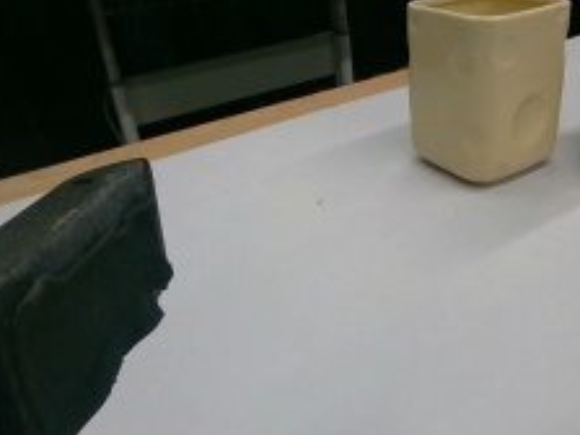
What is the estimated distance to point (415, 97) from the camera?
14.50 inches

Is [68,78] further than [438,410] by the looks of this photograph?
Yes

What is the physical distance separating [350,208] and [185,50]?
6.359ft

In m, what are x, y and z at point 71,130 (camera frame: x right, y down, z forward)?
(-0.687, -0.279, 1.929)

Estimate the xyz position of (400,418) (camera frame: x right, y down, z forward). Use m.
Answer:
(0.042, 0.077, 0.214)

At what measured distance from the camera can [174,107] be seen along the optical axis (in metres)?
1.856

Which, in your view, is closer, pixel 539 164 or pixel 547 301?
pixel 547 301

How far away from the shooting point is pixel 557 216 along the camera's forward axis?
318mm

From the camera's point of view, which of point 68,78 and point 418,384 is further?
point 68,78

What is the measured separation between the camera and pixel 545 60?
0.320m

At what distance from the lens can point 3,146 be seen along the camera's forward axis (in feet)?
5.641

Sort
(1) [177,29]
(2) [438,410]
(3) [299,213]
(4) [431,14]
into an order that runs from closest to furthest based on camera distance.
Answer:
(2) [438,410], (4) [431,14], (3) [299,213], (1) [177,29]

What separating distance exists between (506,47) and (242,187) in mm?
199

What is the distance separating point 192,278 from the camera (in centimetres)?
31.4

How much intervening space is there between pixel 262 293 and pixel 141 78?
1613 millimetres

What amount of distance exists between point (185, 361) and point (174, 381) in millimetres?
12

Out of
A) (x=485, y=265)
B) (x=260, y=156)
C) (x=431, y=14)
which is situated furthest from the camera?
(x=260, y=156)

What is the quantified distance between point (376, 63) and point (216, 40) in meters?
0.785

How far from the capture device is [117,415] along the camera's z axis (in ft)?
0.782

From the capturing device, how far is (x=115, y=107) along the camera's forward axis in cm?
171.1

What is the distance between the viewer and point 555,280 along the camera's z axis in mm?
268

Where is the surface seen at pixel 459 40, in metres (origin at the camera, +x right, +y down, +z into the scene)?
(0.099, -0.104, 0.314)

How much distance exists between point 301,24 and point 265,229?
82.40 inches
